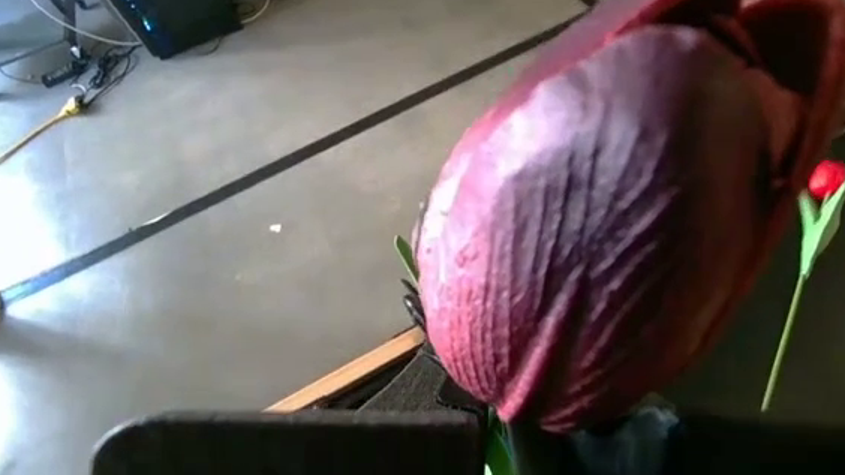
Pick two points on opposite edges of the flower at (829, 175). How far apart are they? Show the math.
Real size ≈ 4.9 cm
Edges: (811, 194), (843, 162)
Apparent size = √((843 − 811)² + (194 − 162)²) = 45 px
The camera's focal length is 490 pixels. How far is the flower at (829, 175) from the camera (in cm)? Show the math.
Depth = focal length × real size ÷ apparent size = 490 × 4.9 ÷ 45 = 53.4 cm
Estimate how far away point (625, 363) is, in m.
0.069
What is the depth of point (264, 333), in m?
1.530
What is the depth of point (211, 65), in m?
2.380
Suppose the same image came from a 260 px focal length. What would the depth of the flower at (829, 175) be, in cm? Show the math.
Depth = focal length × real size ÷ apparent size = 260 × 4.9 ÷ 45 = 28.3 cm
